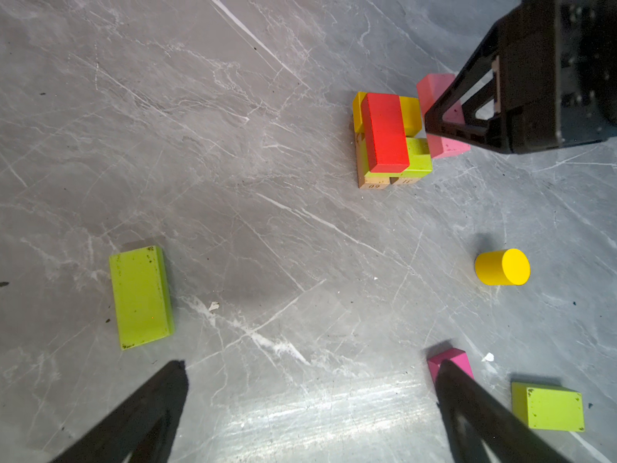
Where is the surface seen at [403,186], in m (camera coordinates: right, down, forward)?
(0.094, -0.041, 0.254)

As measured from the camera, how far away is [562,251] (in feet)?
0.916

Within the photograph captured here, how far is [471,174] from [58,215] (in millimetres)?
369

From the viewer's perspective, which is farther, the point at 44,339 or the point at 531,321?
the point at 531,321

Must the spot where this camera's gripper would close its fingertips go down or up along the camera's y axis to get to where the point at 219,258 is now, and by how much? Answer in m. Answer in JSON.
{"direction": "up", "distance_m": 0.029}

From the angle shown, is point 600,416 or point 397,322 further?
point 600,416

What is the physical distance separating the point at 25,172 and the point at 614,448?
21.91 inches

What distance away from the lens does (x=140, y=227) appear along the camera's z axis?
20.2 cm

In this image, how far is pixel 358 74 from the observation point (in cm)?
26.8

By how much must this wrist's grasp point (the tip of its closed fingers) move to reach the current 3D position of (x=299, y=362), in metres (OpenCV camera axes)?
(-0.008, 0.047, 0.112)

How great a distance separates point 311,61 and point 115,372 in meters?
0.296

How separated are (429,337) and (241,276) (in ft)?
0.563

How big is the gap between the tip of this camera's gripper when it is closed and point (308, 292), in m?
0.123

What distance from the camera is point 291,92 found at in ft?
0.816

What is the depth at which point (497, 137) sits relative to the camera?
14.4 cm

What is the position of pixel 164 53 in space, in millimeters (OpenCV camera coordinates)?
(-128, -148, 231)

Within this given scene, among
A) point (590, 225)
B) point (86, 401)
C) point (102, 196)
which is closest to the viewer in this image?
point (86, 401)

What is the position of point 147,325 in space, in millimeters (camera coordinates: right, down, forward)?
(-109, 59, 178)

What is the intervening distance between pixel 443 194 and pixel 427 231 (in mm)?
43

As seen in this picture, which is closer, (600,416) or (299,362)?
(299,362)

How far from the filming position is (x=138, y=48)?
227 mm

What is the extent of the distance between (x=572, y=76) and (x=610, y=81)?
13mm

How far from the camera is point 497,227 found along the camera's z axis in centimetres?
26.8

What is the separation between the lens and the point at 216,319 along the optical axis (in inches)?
7.90

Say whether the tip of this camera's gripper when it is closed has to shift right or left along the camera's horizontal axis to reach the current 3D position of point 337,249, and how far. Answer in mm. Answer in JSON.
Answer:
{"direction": "right", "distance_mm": 25}

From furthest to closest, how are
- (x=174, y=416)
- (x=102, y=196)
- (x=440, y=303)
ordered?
1. (x=440, y=303)
2. (x=102, y=196)
3. (x=174, y=416)

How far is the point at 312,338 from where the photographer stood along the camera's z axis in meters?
0.212
